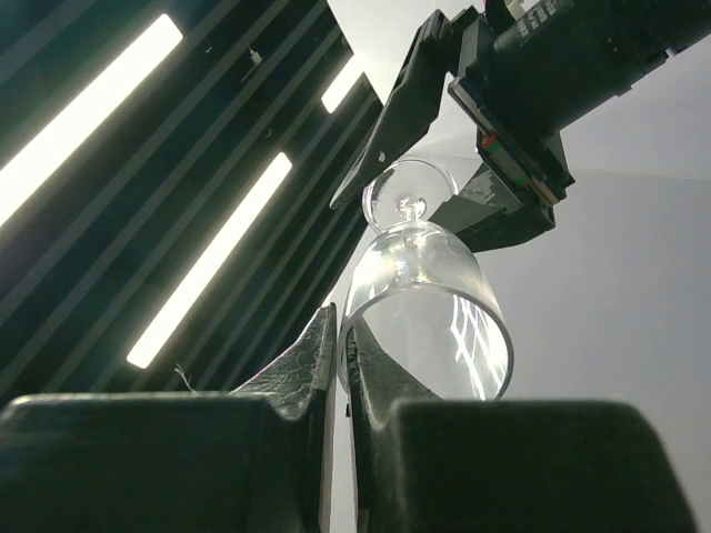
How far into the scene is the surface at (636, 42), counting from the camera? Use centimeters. The depth is 17.5 cm.
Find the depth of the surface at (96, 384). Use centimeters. Around 183.4 cm.
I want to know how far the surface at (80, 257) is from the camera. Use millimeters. That's 1669 mm.
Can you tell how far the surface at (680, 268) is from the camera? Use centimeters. 62.7 cm.
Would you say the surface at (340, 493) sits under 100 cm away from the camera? yes
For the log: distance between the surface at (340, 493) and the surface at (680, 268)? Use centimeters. About 60.6 cm, straight-line.
